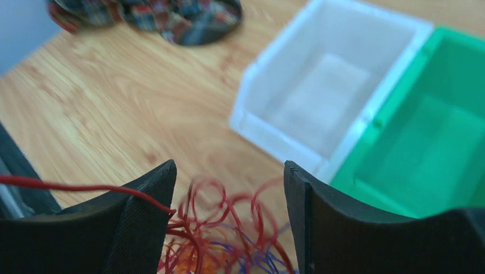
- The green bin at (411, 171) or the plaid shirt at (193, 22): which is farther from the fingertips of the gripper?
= plaid shirt
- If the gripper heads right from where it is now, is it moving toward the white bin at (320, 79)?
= Yes
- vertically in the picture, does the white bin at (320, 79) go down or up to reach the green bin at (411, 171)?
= down
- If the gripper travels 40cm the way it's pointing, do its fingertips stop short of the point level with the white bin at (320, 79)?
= No
